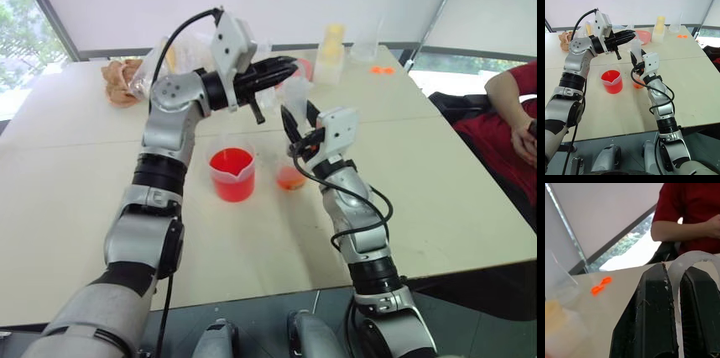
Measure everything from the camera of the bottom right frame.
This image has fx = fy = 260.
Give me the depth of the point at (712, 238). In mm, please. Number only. 919
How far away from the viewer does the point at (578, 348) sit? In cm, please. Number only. 48.4
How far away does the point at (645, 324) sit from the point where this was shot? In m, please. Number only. 0.066
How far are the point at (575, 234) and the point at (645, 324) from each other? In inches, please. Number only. 39.7
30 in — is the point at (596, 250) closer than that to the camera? No
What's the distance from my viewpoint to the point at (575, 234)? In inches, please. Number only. 40.7
